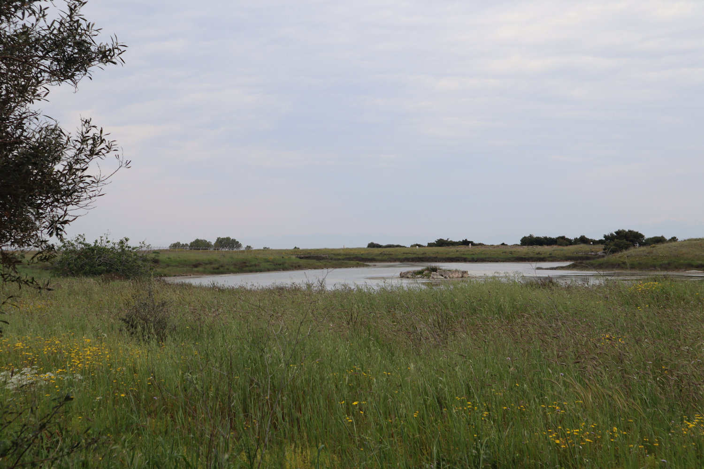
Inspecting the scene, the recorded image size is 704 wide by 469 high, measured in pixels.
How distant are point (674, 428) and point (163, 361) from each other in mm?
5495

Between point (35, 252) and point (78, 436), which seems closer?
point (78, 436)

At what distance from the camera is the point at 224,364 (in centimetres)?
472

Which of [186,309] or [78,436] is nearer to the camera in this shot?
[78,436]

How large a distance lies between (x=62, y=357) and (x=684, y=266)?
166 feet

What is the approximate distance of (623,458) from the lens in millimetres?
2857

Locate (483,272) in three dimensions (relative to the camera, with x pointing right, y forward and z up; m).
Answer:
(13.95, 41.22, -4.02)

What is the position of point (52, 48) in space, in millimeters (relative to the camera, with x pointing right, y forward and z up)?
(-3227, 4180, 2007)

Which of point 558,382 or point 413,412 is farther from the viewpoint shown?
point 558,382

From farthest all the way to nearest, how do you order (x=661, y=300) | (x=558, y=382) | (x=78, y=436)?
(x=661, y=300), (x=558, y=382), (x=78, y=436)

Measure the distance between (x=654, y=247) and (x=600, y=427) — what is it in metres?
55.6

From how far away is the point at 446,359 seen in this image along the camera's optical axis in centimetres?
503

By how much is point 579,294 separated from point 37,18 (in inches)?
508

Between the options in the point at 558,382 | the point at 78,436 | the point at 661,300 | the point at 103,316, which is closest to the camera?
the point at 78,436

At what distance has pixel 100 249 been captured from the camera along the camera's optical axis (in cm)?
2564

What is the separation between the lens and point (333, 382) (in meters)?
4.44

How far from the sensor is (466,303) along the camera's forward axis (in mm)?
10570

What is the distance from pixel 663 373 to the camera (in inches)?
172

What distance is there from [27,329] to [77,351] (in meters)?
2.92

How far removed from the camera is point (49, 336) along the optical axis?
7.31m

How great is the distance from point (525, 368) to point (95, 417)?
4.57m

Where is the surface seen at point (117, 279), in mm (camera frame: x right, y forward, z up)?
(-15142, 25031, -2895)

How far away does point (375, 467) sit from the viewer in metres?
2.99
